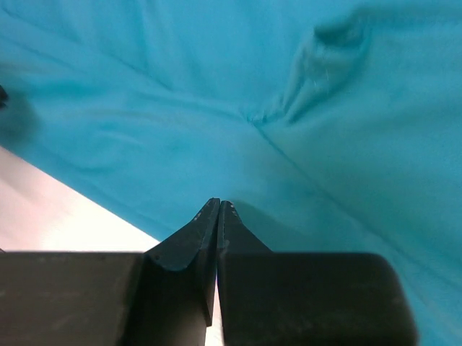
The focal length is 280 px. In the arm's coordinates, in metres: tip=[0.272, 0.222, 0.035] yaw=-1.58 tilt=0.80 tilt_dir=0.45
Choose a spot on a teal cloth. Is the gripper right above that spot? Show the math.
Teal cloth: pixel (180, 86)
Going straight down, the gripper lands at: (234, 200)
Offset right in the image ≈ -0.034 m
Offset up in the image ≈ 0.066 m
Image right, in the arm's axes = (cos(yaw), sin(yaw)) = (cos(-1.58), sin(-1.58)) = (-0.009, -1.000)
Image up, in the arm's axes = (-sin(yaw), cos(yaw)) = (1.000, -0.009)
Move = offset right × image right + offset up × image up = -0.034 × (-0.009, -1.000) + 0.066 × (1.000, -0.009) = (0.066, 0.033) m
Goal = tip + move = (0.272, 0.222) + (0.066, 0.033) = (0.338, 0.255) m
Distance to move = √(0.066² + 0.033²) = 0.074 m
Lined up (within 0.02 m)? 0.074 ≥ 0.02, so no
